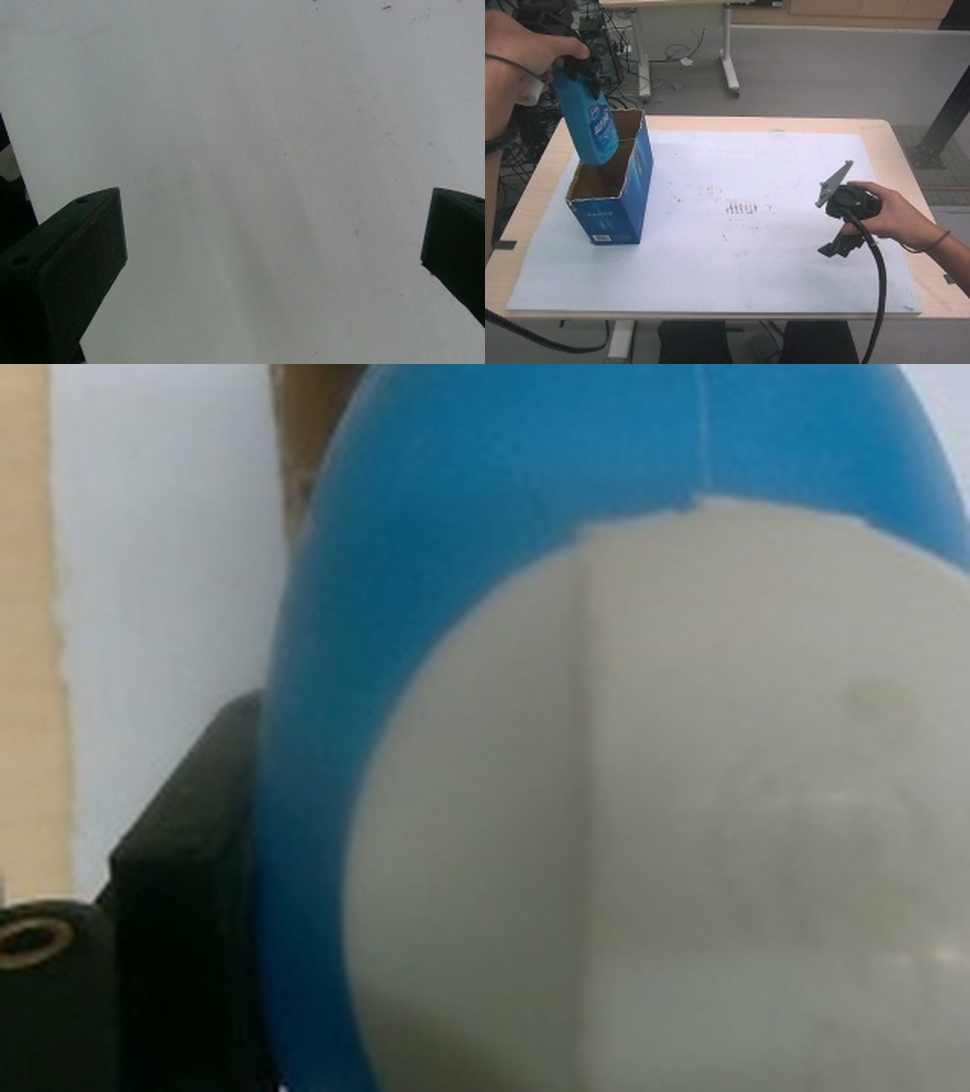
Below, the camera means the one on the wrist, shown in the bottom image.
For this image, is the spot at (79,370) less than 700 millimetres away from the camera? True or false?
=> True.
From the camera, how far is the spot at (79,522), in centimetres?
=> 43.6 centimetres.
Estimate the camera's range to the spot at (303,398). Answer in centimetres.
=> 29.7 centimetres.
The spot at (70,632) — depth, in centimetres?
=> 43.9 centimetres.
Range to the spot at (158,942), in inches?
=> 3.0 inches.
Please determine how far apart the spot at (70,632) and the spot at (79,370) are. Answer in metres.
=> 0.115 metres.
